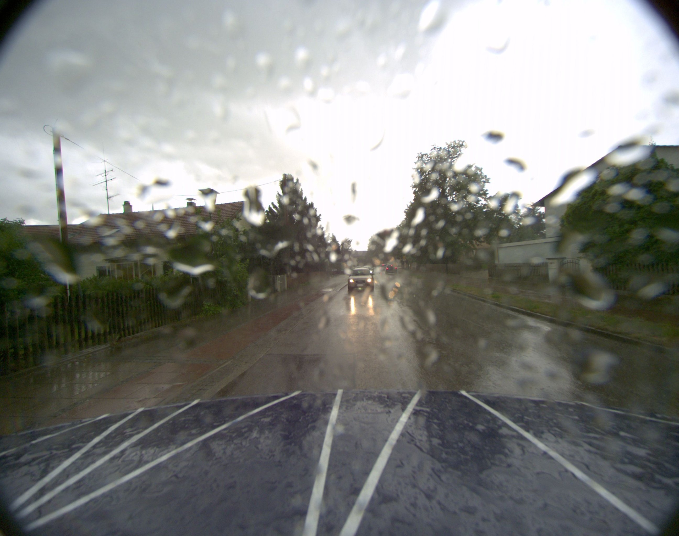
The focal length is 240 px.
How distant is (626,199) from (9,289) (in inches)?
604

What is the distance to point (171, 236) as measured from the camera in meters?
15.8

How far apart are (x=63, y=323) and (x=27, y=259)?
3.62 feet

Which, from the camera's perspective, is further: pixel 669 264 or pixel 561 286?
pixel 561 286

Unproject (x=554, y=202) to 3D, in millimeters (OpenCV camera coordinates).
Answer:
(21588, -6824, 24071)

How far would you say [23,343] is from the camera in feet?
11.5

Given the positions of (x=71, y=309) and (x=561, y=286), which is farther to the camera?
(x=561, y=286)

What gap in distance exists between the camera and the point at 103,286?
353 inches

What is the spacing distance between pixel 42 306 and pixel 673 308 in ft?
48.2

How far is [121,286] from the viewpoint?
812 centimetres

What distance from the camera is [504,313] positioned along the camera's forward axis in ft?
26.2

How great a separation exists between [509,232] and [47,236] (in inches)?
1597

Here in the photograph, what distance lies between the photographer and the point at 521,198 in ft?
84.8

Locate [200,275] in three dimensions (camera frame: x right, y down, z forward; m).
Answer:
(-4.78, 0.16, 8.12)

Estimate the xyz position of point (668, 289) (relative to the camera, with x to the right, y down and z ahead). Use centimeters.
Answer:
(972, 56, 707)

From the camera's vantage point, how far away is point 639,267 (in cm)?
767

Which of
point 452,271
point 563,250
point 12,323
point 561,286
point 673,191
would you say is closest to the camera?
point 12,323

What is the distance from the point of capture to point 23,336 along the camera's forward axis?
348 cm

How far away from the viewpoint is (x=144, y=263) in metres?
15.8

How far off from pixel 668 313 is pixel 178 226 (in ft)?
76.9

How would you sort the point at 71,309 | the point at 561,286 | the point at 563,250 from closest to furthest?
the point at 71,309, the point at 561,286, the point at 563,250

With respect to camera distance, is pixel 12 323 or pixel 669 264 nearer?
pixel 12 323

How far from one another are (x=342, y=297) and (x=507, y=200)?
924 inches
